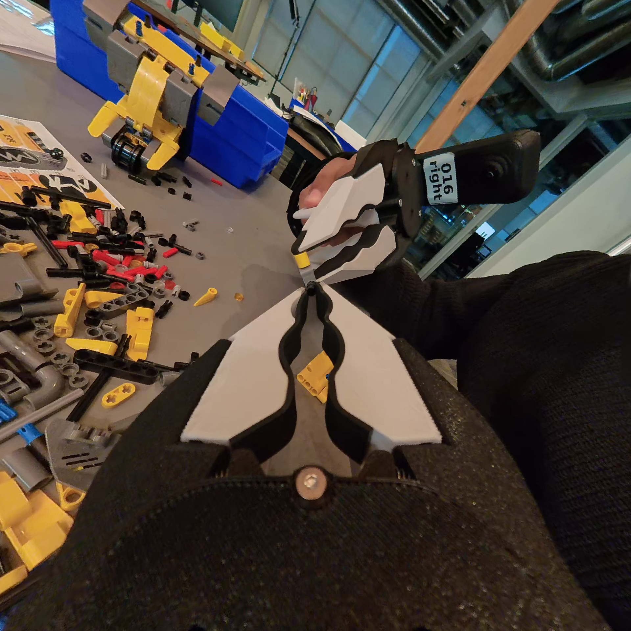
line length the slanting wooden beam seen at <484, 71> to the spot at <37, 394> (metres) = 3.096
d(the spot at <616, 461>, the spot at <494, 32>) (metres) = 4.484
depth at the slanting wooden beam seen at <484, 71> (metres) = 2.061
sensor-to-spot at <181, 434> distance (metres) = 0.065
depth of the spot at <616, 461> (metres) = 0.174
